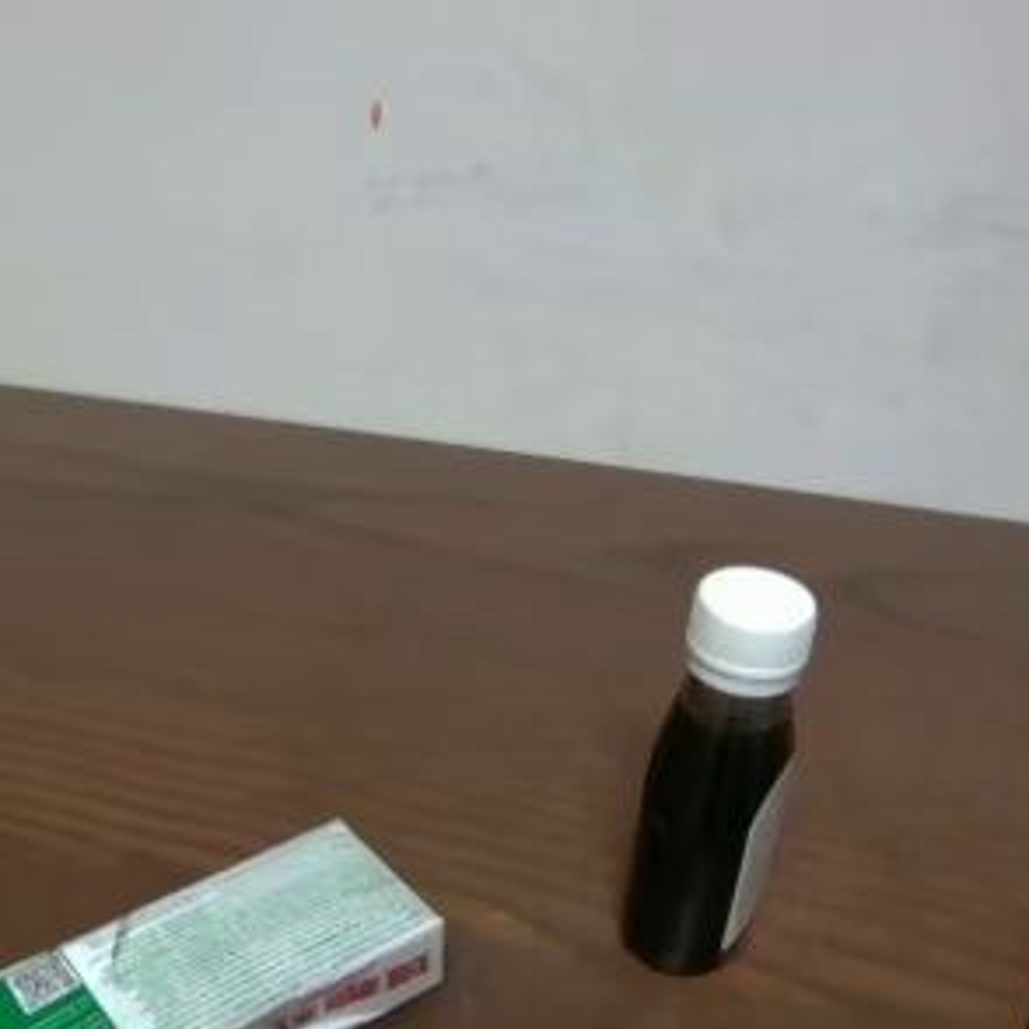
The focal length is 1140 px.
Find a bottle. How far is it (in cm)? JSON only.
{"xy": [715, 782], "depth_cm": 28.7}
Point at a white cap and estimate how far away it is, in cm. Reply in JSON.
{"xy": [754, 603], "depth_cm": 27.2}
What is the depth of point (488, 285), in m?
0.581
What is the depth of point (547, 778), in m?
0.392
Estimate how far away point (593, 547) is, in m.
0.541
